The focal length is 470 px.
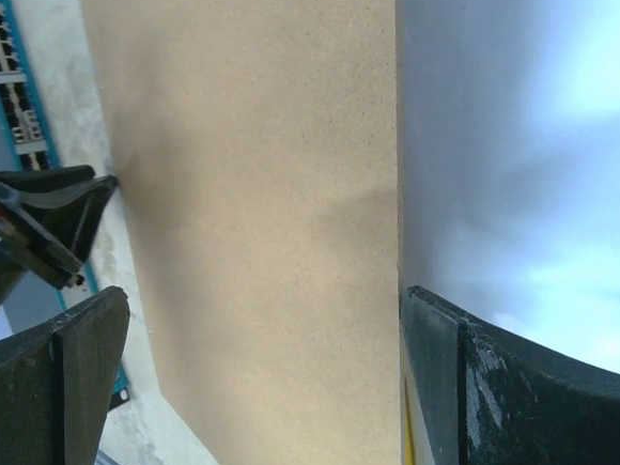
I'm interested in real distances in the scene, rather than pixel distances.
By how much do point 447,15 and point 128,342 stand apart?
0.427 meters

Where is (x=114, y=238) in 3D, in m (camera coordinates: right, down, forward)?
(-0.182, 0.006, 0.417)

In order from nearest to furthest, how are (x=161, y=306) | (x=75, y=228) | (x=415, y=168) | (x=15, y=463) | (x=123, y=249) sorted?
1. (x=15, y=463)
2. (x=415, y=168)
3. (x=75, y=228)
4. (x=161, y=306)
5. (x=123, y=249)

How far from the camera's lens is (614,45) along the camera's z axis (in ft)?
0.475

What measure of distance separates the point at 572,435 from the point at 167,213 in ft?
0.912

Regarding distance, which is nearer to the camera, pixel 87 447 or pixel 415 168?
pixel 87 447

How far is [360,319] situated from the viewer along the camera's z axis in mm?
198

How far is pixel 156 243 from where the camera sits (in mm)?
339

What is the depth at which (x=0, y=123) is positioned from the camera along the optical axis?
416 mm

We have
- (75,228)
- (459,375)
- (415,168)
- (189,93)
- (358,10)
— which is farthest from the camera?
(75,228)

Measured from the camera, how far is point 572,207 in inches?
6.45

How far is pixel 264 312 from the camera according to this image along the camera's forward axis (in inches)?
9.83

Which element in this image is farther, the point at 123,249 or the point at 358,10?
the point at 123,249

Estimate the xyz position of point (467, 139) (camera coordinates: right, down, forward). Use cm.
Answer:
(5.8, -3.5, 18.0)

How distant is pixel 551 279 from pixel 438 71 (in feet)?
0.285

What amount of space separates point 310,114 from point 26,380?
0.142 meters

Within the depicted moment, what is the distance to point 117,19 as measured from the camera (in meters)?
0.291

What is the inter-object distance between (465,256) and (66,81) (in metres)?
0.365

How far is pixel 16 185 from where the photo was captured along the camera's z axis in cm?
31.2

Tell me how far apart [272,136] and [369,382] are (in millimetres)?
116

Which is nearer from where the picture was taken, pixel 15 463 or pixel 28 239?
pixel 15 463

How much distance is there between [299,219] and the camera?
0.209 metres

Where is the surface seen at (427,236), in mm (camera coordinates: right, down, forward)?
(49, 2, 203)
